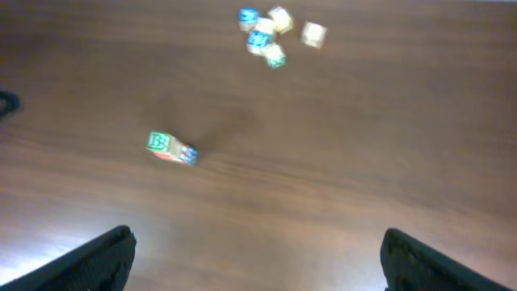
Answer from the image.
> Say how far the tool tip is from the green-A block at pixel [158, 141].
34.8cm
